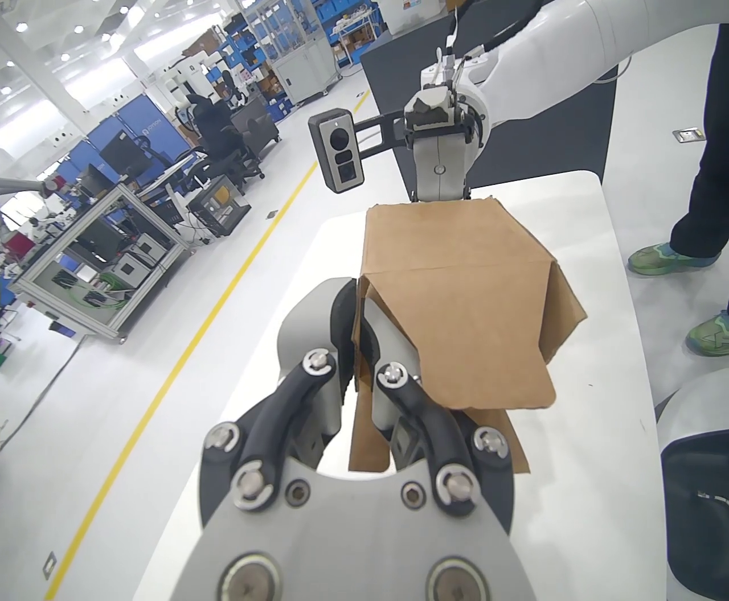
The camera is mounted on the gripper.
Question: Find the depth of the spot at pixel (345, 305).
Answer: 4.2 in

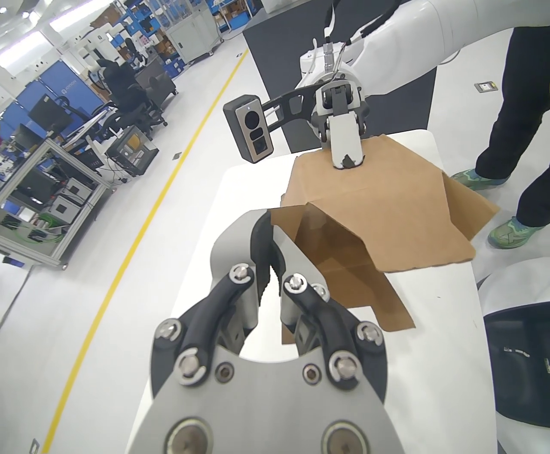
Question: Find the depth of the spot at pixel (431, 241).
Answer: 3.5 in

